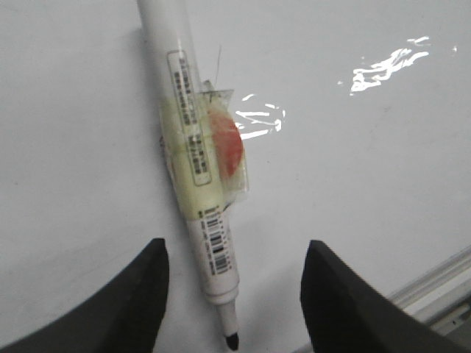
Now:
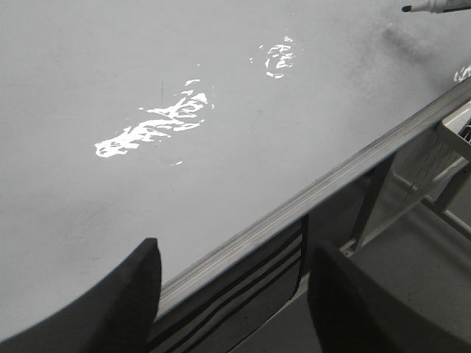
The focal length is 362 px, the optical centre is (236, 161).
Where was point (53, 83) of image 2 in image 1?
[26, 37]
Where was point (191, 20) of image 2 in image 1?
out of view
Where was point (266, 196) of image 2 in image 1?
[385, 262]
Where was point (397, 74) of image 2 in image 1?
out of view
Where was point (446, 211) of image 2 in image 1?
out of view
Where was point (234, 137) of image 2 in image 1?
[336, 153]
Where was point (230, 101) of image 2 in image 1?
[334, 91]
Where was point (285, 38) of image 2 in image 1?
out of view
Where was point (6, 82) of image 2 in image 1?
out of view
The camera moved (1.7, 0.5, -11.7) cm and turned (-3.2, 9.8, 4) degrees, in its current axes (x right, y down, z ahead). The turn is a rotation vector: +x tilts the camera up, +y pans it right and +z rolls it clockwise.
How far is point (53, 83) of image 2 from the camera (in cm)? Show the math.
In image 1: (26, 37)
Lens distortion: small
Without the rotation = (26, 37) rotated by (3.2, -9.8, -4) degrees = (-84, 16)
Parallax in x = -84 − 53 = -137 px
Pixels from centre = -84 − 236 = -320 px
Depth = (focal length × move right − pixels from centre × move ahead) / parallax = (362 × 1.7 − (-320) × (-11.7)) / (-137) = (615.4 − 3744) / (-137) = -3128.6 / (-137) = 22.8 cm
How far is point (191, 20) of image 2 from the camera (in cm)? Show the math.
In image 1: out of view, so can't triangulate
Depth by eye ≈ 26.1 cm
